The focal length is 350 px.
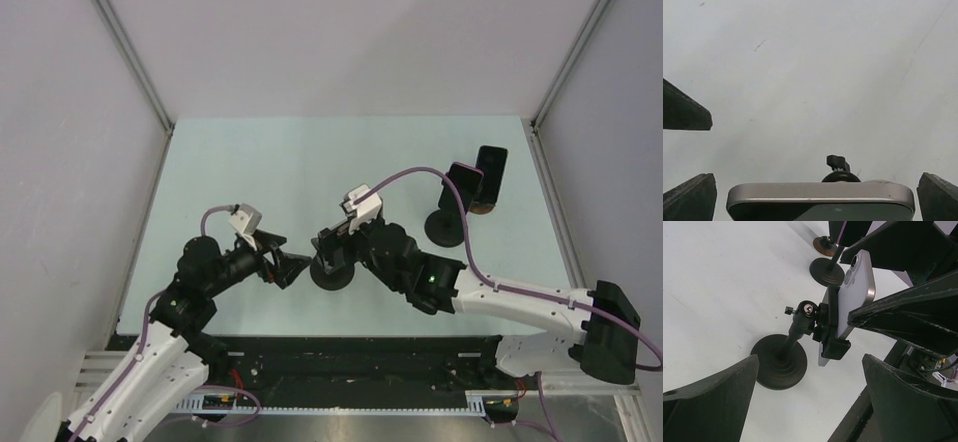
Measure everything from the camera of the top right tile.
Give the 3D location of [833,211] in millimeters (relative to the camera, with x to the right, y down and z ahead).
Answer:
(9, 37, 127)

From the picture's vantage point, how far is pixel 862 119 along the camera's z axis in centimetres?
42.9

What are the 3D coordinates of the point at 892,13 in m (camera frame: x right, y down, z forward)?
(0.117, -0.136, 0.512)

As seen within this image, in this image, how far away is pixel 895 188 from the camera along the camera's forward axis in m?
0.12

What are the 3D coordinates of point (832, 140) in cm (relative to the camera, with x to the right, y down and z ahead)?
(2.6, 3.6, 42.0)

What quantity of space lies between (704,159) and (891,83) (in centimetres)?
25.1

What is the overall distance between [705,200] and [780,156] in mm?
281

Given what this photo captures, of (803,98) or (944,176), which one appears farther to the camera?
(803,98)

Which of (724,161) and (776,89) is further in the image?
(776,89)

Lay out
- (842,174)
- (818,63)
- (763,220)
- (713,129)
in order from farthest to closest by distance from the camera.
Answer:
(818,63) → (713,129) → (842,174) → (763,220)

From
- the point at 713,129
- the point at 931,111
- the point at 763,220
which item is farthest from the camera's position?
the point at 713,129

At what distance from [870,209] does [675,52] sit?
1.569 ft

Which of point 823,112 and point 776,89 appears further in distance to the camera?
point 776,89

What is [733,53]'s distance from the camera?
0.52m

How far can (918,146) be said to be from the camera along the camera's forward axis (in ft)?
1.31

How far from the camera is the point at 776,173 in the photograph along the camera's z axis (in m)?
0.41

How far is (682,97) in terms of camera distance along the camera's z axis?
216mm

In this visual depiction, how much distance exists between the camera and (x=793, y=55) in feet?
1.63

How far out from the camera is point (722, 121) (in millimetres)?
456

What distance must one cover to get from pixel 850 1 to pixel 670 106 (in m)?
0.39

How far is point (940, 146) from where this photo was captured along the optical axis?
1.299 feet

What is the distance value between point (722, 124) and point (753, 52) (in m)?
0.12

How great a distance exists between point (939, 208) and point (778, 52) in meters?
0.41
